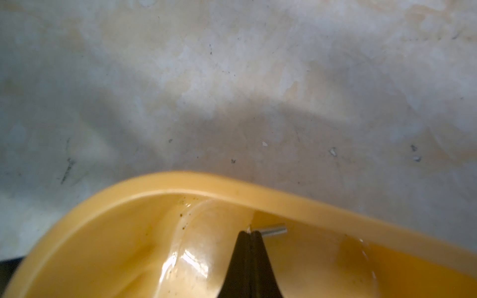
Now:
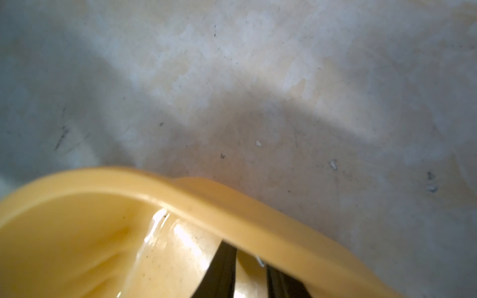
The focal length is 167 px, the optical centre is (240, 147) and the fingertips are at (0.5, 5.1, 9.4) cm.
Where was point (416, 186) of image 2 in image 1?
[404, 159]
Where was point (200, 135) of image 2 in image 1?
[209, 145]
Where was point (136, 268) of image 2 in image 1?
[160, 286]
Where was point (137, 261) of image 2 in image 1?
[161, 278]
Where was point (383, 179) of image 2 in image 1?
[376, 157]
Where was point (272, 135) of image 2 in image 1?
[275, 135]
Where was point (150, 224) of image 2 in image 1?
[171, 238]
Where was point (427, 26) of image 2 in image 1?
[388, 27]
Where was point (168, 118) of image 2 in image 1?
[176, 134]
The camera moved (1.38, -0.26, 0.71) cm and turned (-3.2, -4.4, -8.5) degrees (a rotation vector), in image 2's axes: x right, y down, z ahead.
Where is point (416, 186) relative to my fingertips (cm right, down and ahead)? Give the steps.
Same point in image 1: (404, 159)
Lens distortion: small
Corrected for the turn = (404, 159) rotated by (3.2, 4.4, 8.5) degrees = (427, 177)
Shift in x = 427 - 416 = 11 px
Pixels from centre = 427 - 240 = 187 px
Depth = (focal length · move right - pixels from centre · move ahead) / shift = (167 · 1.38 - 187 · 0.71) / 11 = (230.46 - 132.77) / 11 = 97.69 / 11 = 8.9 cm
Right of the camera = (x - centre x) · depth / focal length = (416 - 240) · 8.9 / 167 = 9.4 cm
Down from the camera = (y - centre y) · depth / focal length = (186 - 147) · 8.9 / 167 = 2.1 cm
From the fingertips = (right, down, depth) - fingertips = (9.4, 2.1, 8.9) - (0.5, 5.1, 9.4) = (8.9, -3.0, -0.5) cm
Is that point where the fingertips would close? no
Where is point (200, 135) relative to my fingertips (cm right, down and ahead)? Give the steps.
Same point in image 1: (209, 145)
Lens distortion: small
Corrected for the turn = (209, 145) rotated by (3.2, 4.4, 8.5) degrees = (223, 132)
Shift in x = 223 - 200 = 23 px
Pixels from centre = 223 - 240 = -17 px
Depth = (focal length · move right - pixels from centre · move ahead) / shift = (167 · 1.38 - (-17) · 0.71) / 23 = (230.46 - (-12.07)) / 23 = 242.53 / 23 = 10.5 cm
Right of the camera = (x - centre x) · depth / focal length = (200 - 240) · 10.5 / 167 = -2.5 cm
Down from the camera = (y - centre y) · depth / focal length = (135 - 147) · 10.5 / 167 = -0.8 cm
From the fingertips = (right, down, depth) - fingertips = (-2.5, -0.8, 10.5) - (0.5, 5.1, 9.4) = (-3.0, -5.9, 1.1) cm
Is that point where the fingertips would close? no
